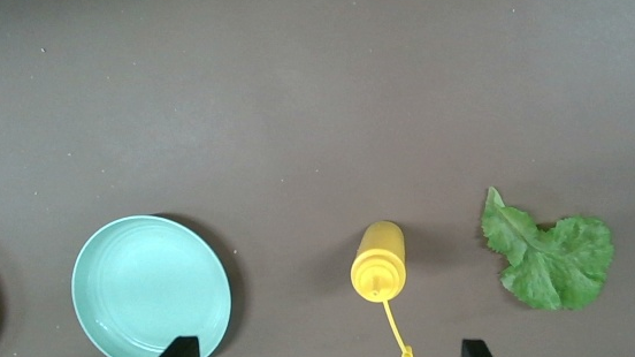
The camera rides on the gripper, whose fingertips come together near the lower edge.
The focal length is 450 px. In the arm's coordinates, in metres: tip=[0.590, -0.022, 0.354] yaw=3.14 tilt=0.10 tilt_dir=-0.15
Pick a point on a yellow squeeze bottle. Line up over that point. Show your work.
Yellow squeeze bottle: pixel (379, 260)
Spot straight below the gripper: (381, 207)
Offset right in the image: about 0.005 m
Offset up in the image: about -0.024 m
Image right, in the arm's axes = (cos(yaw), sin(yaw)) = (cos(3.14), sin(3.14)) = (-1.000, 0.002)
Image up, in the arm's axes = (-sin(yaw), cos(yaw)) = (-0.002, -1.000)
Move = offset right * image right + offset up * image up = 0.005 * (-1.000, 0.002) + (-0.024) * (-0.002, -1.000) = (-0.005, 0.024) m
Target = tip + move = (0.590, -0.022) + (-0.005, 0.024) = (0.585, 0.002) m
Distance to move = sqrt((-0.005)^2 + 0.024^2) = 0.025 m
Already lined up (within 0.02 m)? 0.025 >= 0.02, so no
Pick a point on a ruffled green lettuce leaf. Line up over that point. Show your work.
Ruffled green lettuce leaf: pixel (551, 255)
Spot straight below the gripper: (381, 207)
Offset right in the image: about 0.191 m
Offset up in the image: about -0.054 m
Image right, in the arm's axes = (cos(yaw), sin(yaw)) = (cos(3.14), sin(3.14)) = (-1.000, 0.002)
Image up, in the arm's axes = (-sin(yaw), cos(yaw)) = (-0.002, -1.000)
Move = offset right * image right + offset up * image up = 0.191 * (-1.000, 0.002) + (-0.054) * (-0.002, -1.000) = (-0.191, 0.054) m
Target = tip + move = (0.590, -0.022) + (-0.191, 0.054) = (0.399, 0.032) m
Distance to move = sqrt((-0.191)^2 + 0.054^2) = 0.198 m
Already lined up (within 0.02 m)? 0.198 >= 0.02, so no
